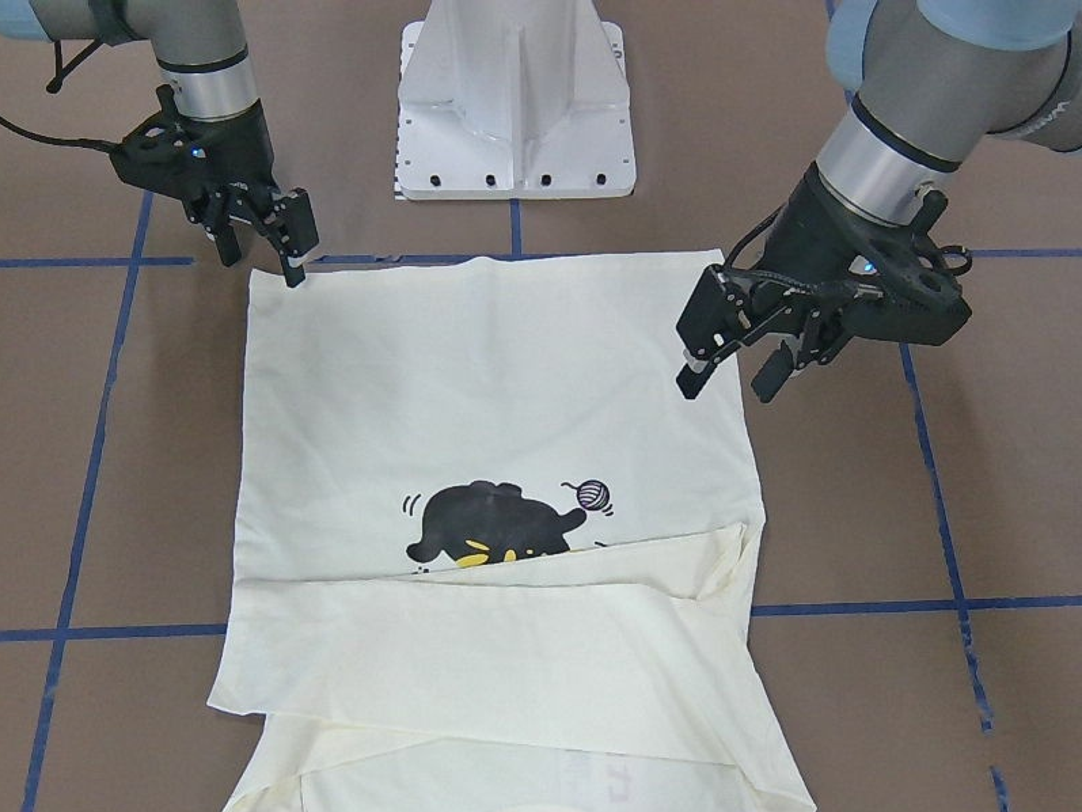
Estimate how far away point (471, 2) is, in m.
0.906
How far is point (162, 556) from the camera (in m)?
0.844
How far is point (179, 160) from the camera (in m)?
0.780
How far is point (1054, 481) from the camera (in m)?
0.920
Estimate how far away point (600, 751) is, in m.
0.784
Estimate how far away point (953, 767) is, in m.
0.798
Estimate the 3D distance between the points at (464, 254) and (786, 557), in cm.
46.2
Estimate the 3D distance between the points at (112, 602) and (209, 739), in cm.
15.5
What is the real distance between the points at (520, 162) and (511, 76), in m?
0.087
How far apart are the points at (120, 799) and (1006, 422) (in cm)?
87.9
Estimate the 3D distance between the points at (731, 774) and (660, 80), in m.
0.800
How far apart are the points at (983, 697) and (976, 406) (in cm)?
30.0
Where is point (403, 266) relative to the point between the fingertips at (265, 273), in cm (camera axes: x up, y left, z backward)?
1.2, -13.7, -2.2
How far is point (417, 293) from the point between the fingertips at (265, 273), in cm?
15.4
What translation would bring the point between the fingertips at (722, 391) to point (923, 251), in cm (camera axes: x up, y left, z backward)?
6.8, -10.0, 14.3
